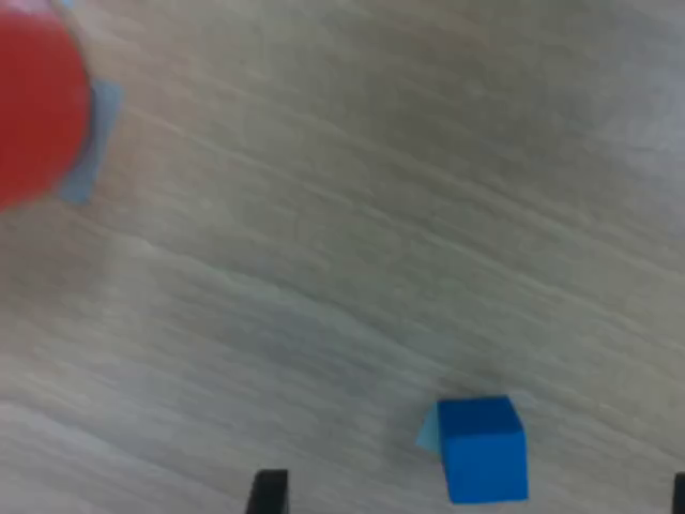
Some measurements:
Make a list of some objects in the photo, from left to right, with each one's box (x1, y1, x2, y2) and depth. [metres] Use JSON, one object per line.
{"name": "red round object", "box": [0, 0, 91, 209], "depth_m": 0.180}
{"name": "blue tape piece", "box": [59, 79, 123, 203], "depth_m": 0.225}
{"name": "blue tape piece", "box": [415, 403, 441, 455], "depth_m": 0.241}
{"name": "blue cube", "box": [438, 396, 528, 504], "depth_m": 0.214}

